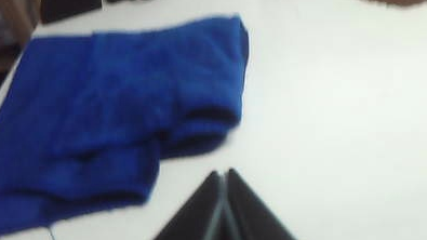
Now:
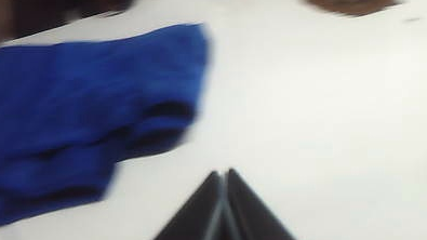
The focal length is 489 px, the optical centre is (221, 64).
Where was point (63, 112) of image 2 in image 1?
[100, 111]
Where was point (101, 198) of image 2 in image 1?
[143, 203]
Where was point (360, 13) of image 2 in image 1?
[406, 4]
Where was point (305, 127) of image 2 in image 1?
[350, 132]
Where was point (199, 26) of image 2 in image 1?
[235, 18]
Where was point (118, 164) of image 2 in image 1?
[159, 169]
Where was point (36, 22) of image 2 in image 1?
[68, 8]
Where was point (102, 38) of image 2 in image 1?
[135, 26]
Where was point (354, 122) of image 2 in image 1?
[402, 129]
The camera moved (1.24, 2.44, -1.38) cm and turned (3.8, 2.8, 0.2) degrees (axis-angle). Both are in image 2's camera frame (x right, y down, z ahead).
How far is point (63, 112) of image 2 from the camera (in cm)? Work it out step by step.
Same point in image 1: (100, 111)
Lens distortion: small
Corrected for the turn = (100, 111) rotated by (-3.8, -2.8, -0.2) degrees = (73, 145)
Disparity in y = 145 - 112 = 33 px
Pixels from centre = 145 - 64 = 81 px
Depth = (focal length · move down - pixels from centre · move ahead) / disparity = (489 · 2.44 - 81 · (-1.38)) / 33 = (1193.16 - (-111.78)) / 33 = 1304.94 / 33 = 39.5 cm
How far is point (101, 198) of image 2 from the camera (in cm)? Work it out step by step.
Same point in image 1: (143, 203)
Lens distortion: small
Corrected for the turn = (143, 203) rotated by (-3.8, -2.8, -0.2) degrees = (117, 241)
Disparity in y = 241 - 198 = 43 px
Pixels from centre = 241 - 64 = 177 px
Depth = (focal length · move down - pixels from centre · move ahead) / disparity = (489 · 2.44 - 177 · (-1.38)) / 43 = (1193.16 - (-244.26)) / 43 = 1437.42 / 43 = 33.4 cm
